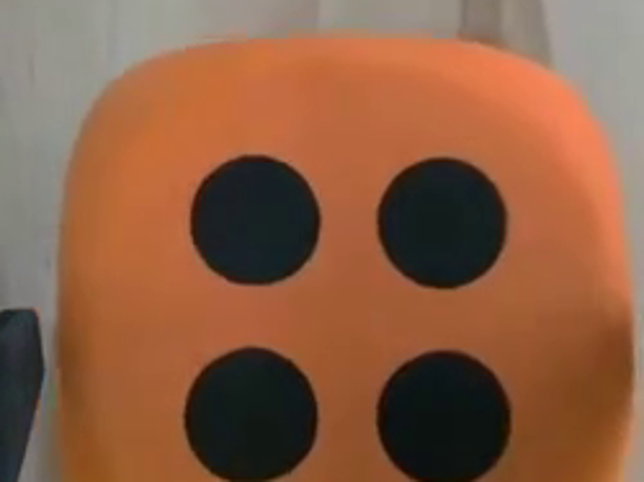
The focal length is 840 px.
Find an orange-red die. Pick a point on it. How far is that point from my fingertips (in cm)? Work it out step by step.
Where the fingertips would meet: at (364, 352), depth ≈ 10.9 cm
Orange-red die: at (349, 295), depth ≈ 10.9 cm
Forward = object depth - fingertip depth = 10.9 - 10.9 = 0.0 cm
Right of the fingertips ≈ -0.2 cm
Down from the fingertips ≈ -0.7 cm
Total distance = √(forward² + right² + down²) = √(0.0² + (-0.2)² + (-0.7)²) = 0.7 cm
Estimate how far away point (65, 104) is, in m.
0.195
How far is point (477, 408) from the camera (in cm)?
10.8
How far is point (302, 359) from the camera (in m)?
0.108
